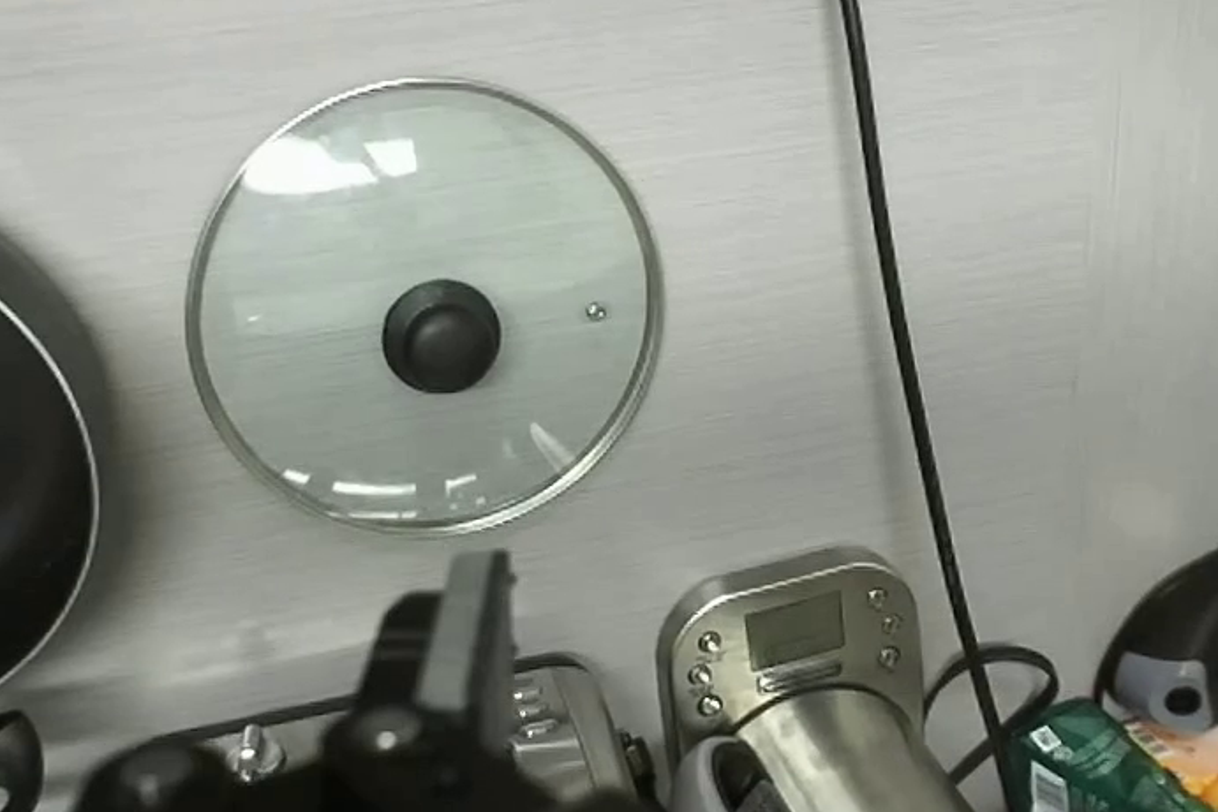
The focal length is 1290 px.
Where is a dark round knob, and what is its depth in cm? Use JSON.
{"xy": [445, 332], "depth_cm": 63.9}
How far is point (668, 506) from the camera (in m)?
0.753
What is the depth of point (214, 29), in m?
0.593
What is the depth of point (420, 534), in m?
0.719
